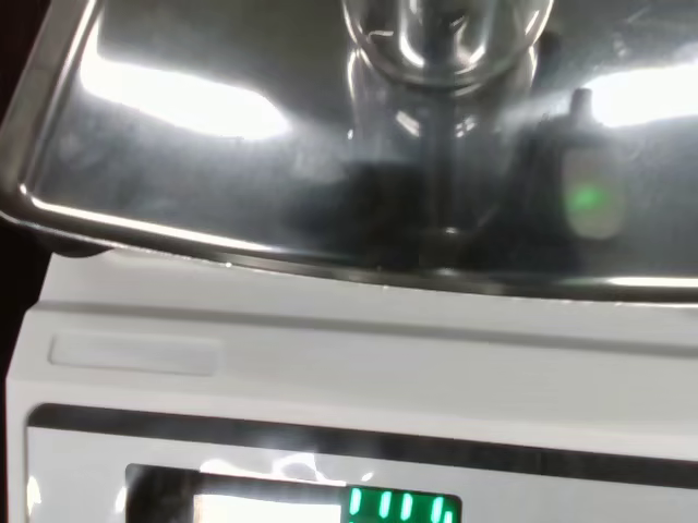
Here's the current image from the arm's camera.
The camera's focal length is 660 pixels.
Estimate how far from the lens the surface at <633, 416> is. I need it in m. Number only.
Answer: 0.146
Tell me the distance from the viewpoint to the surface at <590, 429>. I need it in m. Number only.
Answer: 0.146
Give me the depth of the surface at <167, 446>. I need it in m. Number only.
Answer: 0.156
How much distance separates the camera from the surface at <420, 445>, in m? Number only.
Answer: 0.149
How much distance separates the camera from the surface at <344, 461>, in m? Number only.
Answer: 0.151
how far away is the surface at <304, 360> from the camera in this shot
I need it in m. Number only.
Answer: 0.157
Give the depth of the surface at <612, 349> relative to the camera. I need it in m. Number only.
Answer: 0.151
